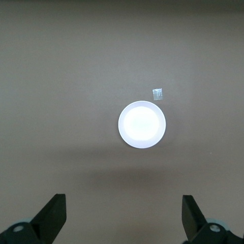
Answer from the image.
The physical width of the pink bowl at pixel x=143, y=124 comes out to 12.4 cm.
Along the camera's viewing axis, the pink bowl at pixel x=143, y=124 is 53.3 cm out.
